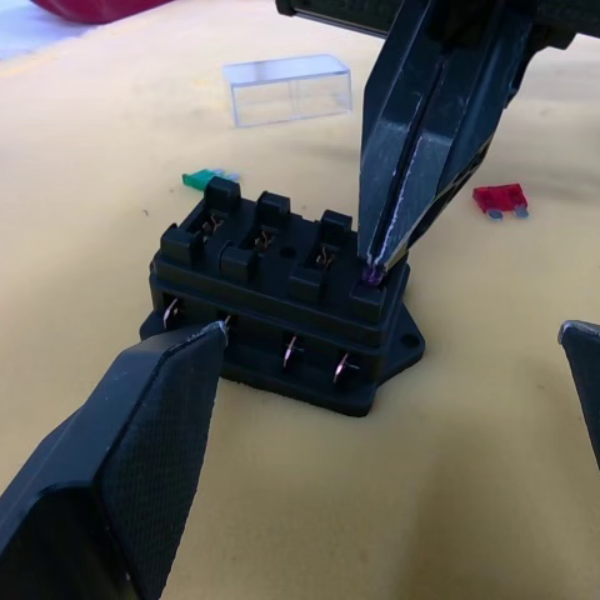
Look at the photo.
**How far away does the greyish-purple fuse @ [375, 269] sit from the point where this was shot?**
Approx. 4.6 inches

**Can you estimate how wide the red fuse @ [501, 198] actually is?**
Approx. 0.8 inches

**Which is nearest the camera out of the red fuse @ [501, 198] and the fuse box @ [283, 293]?**
The fuse box

**how far is it the red fuse @ [501, 198] to the greyish-purple fuse @ [375, 269]**
Approx. 4.3 inches

